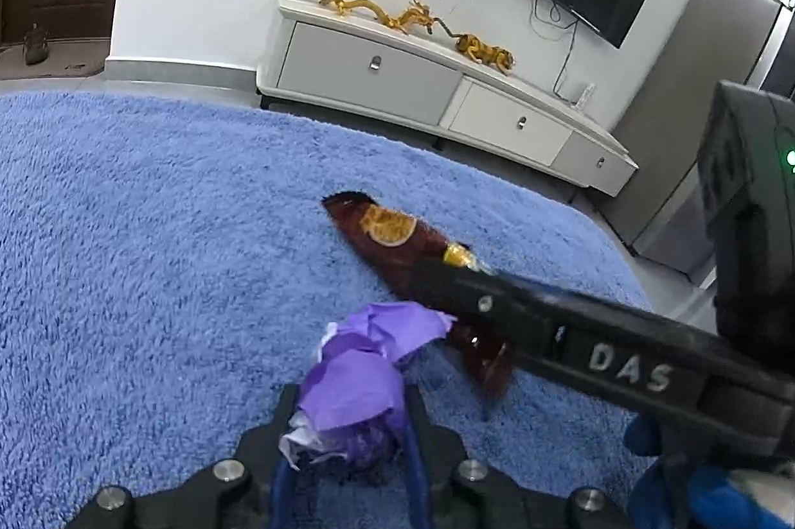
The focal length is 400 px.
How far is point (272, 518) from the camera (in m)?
0.067
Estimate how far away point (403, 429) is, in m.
0.098
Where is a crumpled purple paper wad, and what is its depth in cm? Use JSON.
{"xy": [358, 381], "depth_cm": 10.3}
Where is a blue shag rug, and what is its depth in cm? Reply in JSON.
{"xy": [69, 278], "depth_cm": 12.7}
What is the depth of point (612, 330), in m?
0.079
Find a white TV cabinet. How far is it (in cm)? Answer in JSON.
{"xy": [454, 85], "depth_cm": 120.6}
